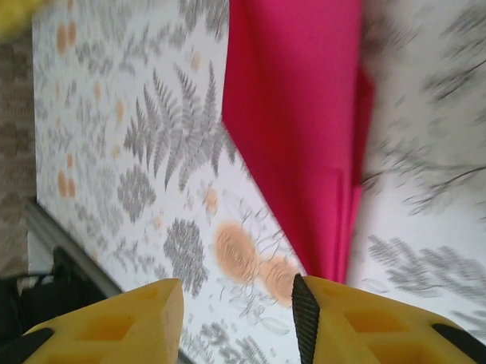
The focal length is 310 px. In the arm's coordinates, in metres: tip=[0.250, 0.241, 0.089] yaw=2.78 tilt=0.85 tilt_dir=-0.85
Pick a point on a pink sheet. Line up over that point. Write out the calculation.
Pink sheet: at (298, 94)
Spot straight below the gripper: (354, 236)
Error right in the picture ≈ -0.027 m
Error up in the picture ≈ 0.069 m
Picture right, in the arm's axes = (cos(yaw), sin(yaw)) = (cos(2.78), sin(2.78)) = (-0.935, 0.354)
Picture up, in the arm's axes = (-sin(yaw), cos(yaw)) = (-0.354, -0.935)
Move = error right × picture right + error up × picture up = -0.027 × (-0.935, 0.354) + 0.069 × (-0.354, -0.935) = (0.001, -0.074) m
Goal = tip + move = (0.250, 0.241) + (0.001, -0.074) = (0.251, 0.167) m
Distance to move = √(0.001² + (-0.074)²) = 0.074 m
Lined up to begin with (within 0.02 m)? 0.074 ≥ 0.02, so no
